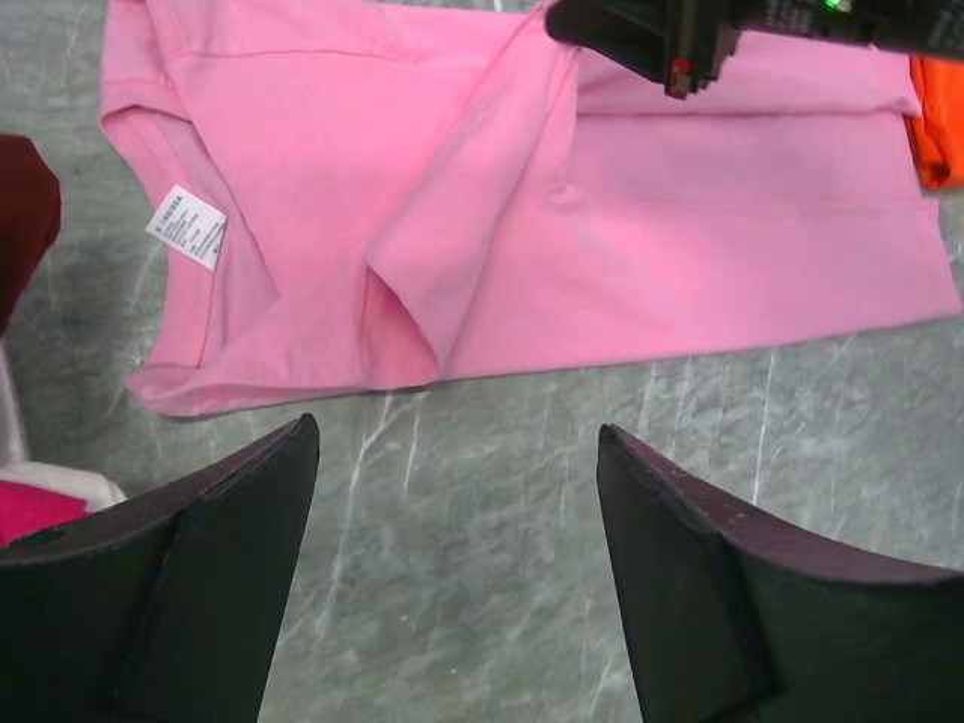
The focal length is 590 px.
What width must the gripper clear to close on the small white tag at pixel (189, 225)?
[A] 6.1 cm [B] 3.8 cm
[B] 3.8 cm
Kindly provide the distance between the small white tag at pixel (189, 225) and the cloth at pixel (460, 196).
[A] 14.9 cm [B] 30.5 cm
[A] 14.9 cm
